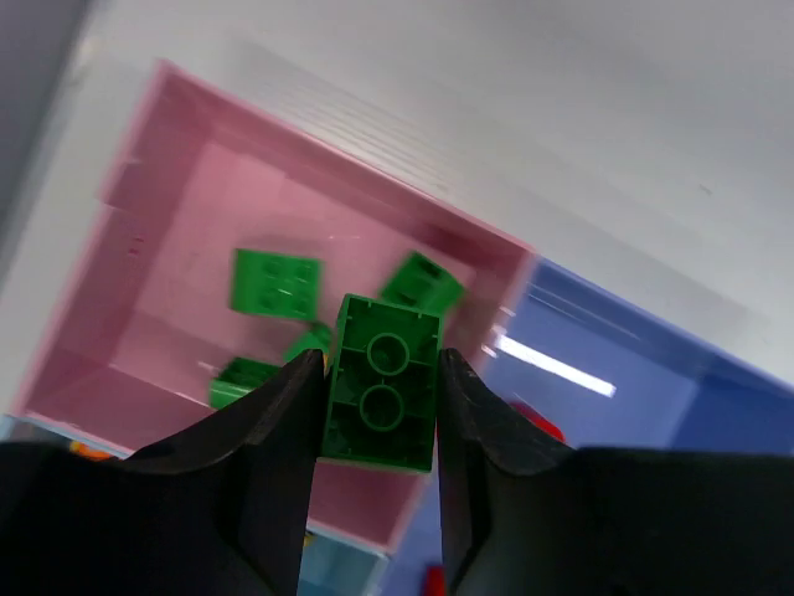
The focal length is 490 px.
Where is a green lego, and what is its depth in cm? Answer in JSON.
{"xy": [274, 284], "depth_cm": 24.0}
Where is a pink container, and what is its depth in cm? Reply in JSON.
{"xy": [214, 176], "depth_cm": 25.3}
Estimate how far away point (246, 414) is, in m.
0.093
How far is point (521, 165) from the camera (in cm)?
27.4
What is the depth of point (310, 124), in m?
0.258
